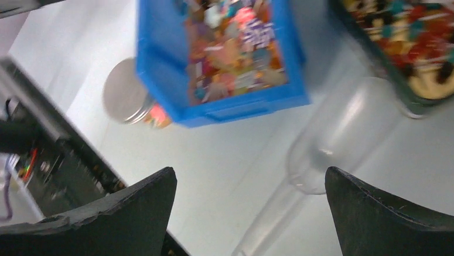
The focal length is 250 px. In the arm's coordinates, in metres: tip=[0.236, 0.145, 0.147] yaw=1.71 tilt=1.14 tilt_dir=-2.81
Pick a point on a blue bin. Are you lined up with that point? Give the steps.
Blue bin: at (234, 108)
Going straight down, the gripper lands at: (302, 183)
Gap right in the image: about -0.057 m
Gap up in the image: about 0.077 m
Image right, in the arm's axes = (cos(yaw), sin(yaw)) = (cos(1.71), sin(1.71)) = (-0.139, 0.990)
Image up, in the arm's axes = (-sin(yaw), cos(yaw)) = (-0.990, -0.139)
Move = gap right * image right + gap up * image up = -0.057 * (-0.139, 0.990) + 0.077 * (-0.990, -0.139) = (-0.068, -0.067) m
Target = tip + move = (0.236, 0.145) + (-0.068, -0.067) = (0.168, 0.078) m
Length of the move = sqrt((-0.068)^2 + (-0.067)^2) = 0.095 m
Lined up (within 0.02 m)? 0.095 >= 0.02, so no
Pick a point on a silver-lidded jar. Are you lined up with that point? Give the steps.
Silver-lidded jar: at (125, 93)
Going straight down, the gripper lands at: (302, 183)
Gap right in the image: about -0.200 m
Gap up in the image: about 0.114 m
Image right, in the arm's axes = (cos(yaw), sin(yaw)) = (cos(1.71), sin(1.71)) = (-0.139, 0.990)
Image up, in the arm's axes = (-sin(yaw), cos(yaw)) = (-0.990, -0.139)
Move = gap right * image right + gap up * image up = -0.200 * (-0.139, 0.990) + 0.114 * (-0.990, -0.139) = (-0.085, -0.214) m
Target = tip + move = (0.236, 0.145) + (-0.085, -0.214) = (0.151, -0.069) m
Length of the move = sqrt((-0.085)^2 + (-0.214)^2) = 0.230 m
Lined up (within 0.02 m)? 0.230 >= 0.02, so no
